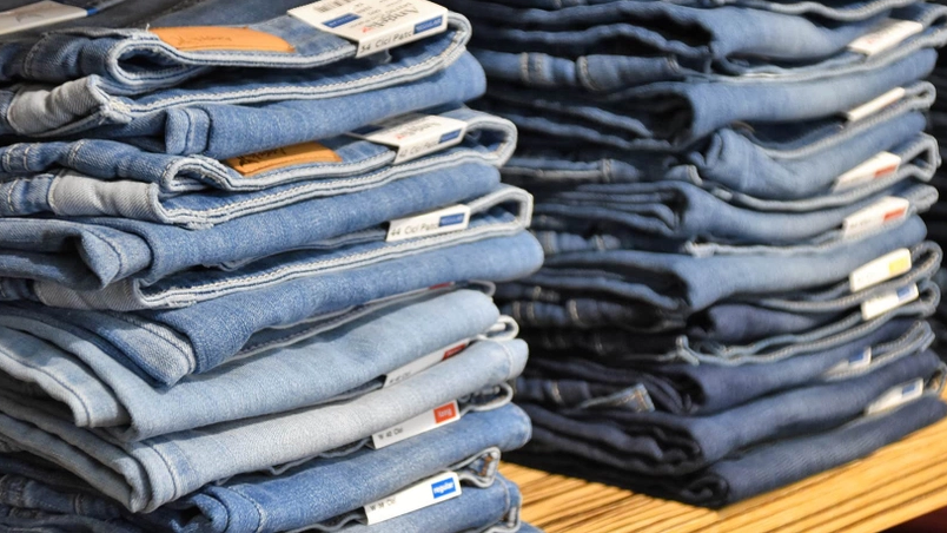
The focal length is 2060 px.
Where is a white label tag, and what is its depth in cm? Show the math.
Location: (375, 17)
Edges: (287, 12), (448, 19)
Apparent size = √((448 - 287)² + (19 - 12)²) = 161 px
Actual size ≈ 7.9 cm
Distance = focal length × actual size / apparent size = 2060 × 7.9 / 161 = 101.1 cm
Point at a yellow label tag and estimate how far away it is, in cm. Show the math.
Location: (222, 39)
Edges: (151, 32), (292, 47)
Apparent size = √((292 - 151)² + (47 - 32)²) = 142 px
Actual size ≈ 6.5 cm
Distance = focal length × actual size / apparent size = 2060 × 6.5 / 142 = 94.3 cm
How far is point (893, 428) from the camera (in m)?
1.231
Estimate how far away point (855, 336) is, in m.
1.220
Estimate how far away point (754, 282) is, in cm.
113.5
